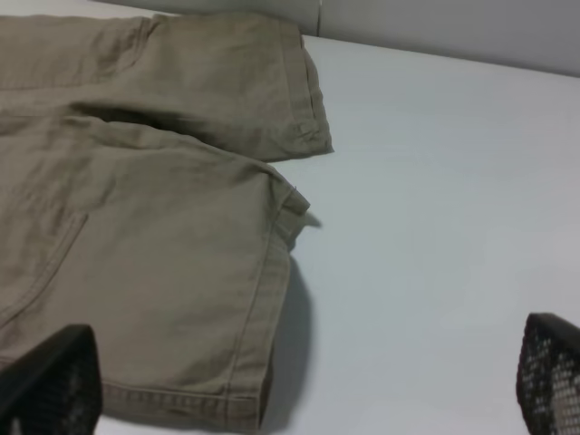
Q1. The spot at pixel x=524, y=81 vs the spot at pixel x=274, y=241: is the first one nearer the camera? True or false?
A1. false

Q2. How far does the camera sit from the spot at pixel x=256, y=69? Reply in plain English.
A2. Around 60.6 cm.

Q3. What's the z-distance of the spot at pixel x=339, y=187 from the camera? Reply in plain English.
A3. The camera is 50.7 cm from the spot at pixel x=339, y=187.

